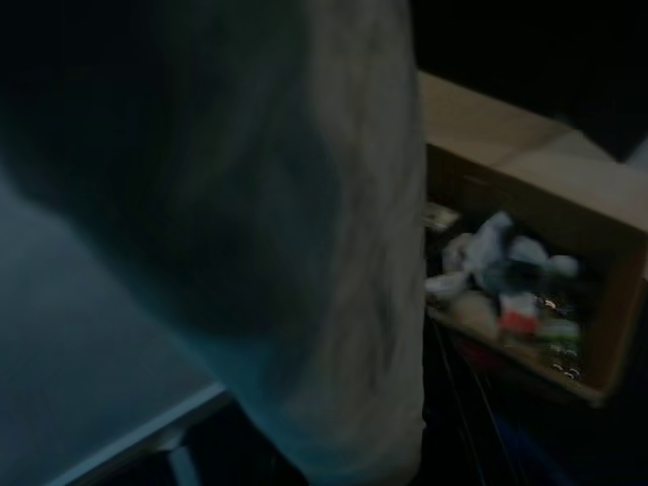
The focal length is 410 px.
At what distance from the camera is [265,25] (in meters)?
0.062

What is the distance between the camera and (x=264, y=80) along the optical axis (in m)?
0.065

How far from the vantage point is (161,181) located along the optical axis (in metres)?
0.062

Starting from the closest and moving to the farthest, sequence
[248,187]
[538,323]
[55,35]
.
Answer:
[55,35] → [248,187] → [538,323]

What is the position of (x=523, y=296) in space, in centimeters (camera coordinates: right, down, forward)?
(26.0, 7.1, 54.2)

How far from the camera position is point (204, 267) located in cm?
7.2

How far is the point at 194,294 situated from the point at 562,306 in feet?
1.897

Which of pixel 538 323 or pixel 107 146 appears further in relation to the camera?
pixel 538 323

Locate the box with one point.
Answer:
(608, 334)

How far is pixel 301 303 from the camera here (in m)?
0.090

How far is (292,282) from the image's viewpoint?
0.283 feet

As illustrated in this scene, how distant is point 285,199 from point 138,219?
0.025 metres

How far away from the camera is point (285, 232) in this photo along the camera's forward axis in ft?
0.260

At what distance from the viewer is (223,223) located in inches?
2.78

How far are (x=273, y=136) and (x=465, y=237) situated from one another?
576mm

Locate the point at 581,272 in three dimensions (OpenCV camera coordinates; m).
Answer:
(0.355, 0.043, 0.571)

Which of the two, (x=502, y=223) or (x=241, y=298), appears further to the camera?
(x=502, y=223)
